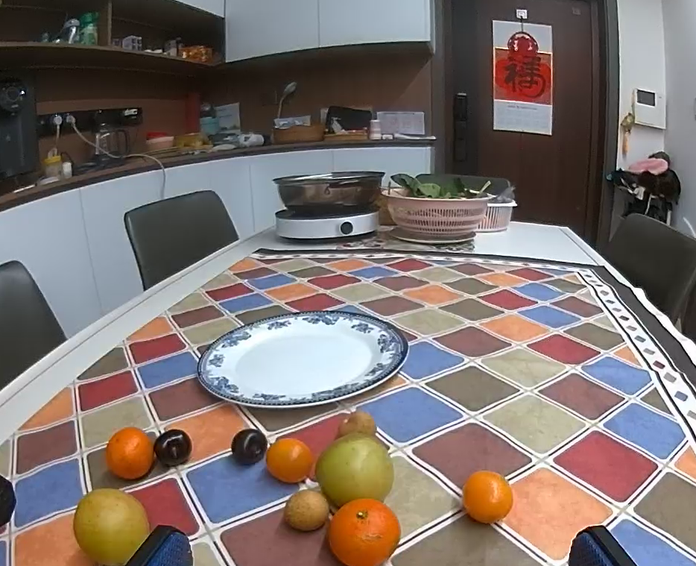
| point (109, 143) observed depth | 166 centimeters |
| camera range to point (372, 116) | 231 centimeters |
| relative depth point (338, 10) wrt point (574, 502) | 169 centimeters |
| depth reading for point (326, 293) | 69 centimeters |
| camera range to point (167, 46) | 203 centimeters |
